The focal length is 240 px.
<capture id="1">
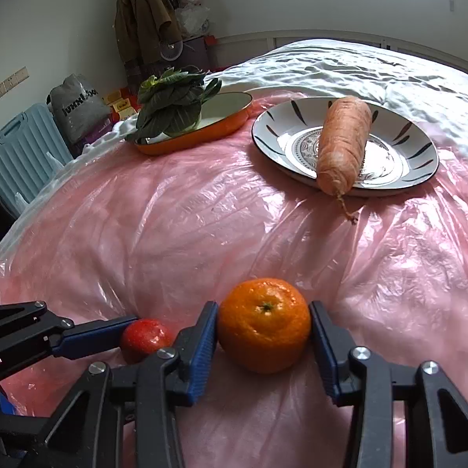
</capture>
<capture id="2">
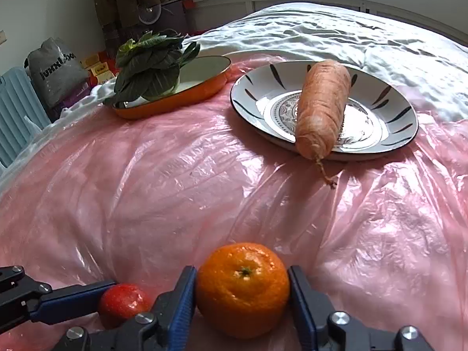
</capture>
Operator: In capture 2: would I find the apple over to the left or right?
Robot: Left
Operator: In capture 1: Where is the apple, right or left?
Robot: Left
